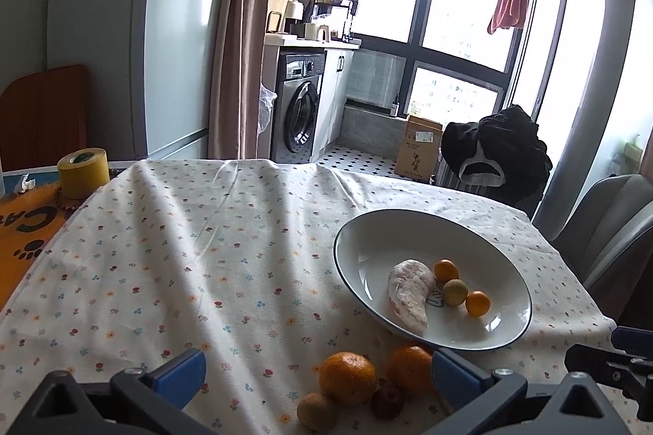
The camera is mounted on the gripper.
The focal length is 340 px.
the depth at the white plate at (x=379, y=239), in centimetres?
That's 37.0 cm.
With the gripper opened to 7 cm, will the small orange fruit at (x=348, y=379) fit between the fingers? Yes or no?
Yes
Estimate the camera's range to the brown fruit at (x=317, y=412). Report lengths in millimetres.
About 207 mm from the camera.
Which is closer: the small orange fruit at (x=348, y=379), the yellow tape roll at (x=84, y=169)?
The small orange fruit is closer to the camera.
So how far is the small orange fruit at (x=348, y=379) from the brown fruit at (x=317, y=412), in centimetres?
Straight line: 3.0 cm.
